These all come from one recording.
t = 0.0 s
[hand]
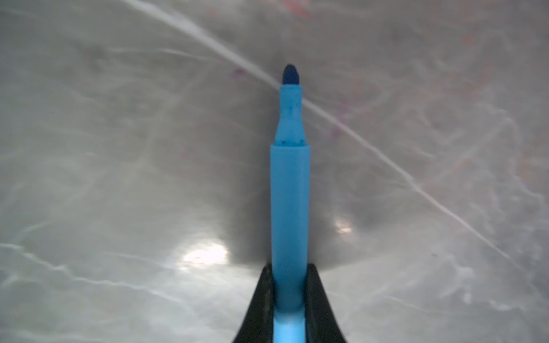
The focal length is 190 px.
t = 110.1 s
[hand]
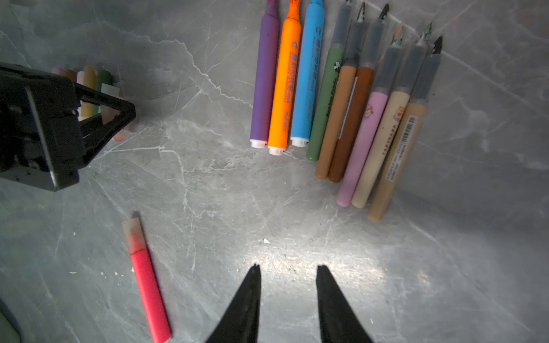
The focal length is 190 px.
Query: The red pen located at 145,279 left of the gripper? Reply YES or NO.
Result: YES.
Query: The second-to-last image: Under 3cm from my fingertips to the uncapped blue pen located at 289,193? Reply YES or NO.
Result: NO.
